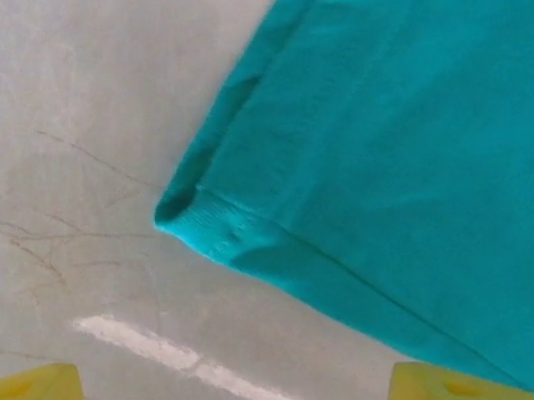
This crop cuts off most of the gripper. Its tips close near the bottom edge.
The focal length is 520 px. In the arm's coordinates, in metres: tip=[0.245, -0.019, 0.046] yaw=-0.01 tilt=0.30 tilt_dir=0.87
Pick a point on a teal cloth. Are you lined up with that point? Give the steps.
Teal cloth: at (426, 152)
Where the gripper would land: (209, 315)
Offset right in the picture: about 0.050 m
Offset up in the picture: about 0.037 m
Picture right, in the arm's axes = (cos(yaw), sin(yaw)) = (cos(-0.01), sin(-0.01)) = (1.000, -0.010)
Picture up, in the arm's axes = (-sin(yaw), cos(yaw)) = (0.010, 1.000)
Move = offset right * picture right + offset up * picture up = 0.050 * (1.000, -0.010) + 0.037 * (0.010, 1.000) = (0.050, 0.036) m
Target = tip + move = (0.245, -0.019) + (0.050, 0.036) = (0.295, 0.017) m
Distance to move = sqrt(0.050^2 + 0.036^2) = 0.062 m
Lined up (within 0.02 m)? 0.062 >= 0.02, so no
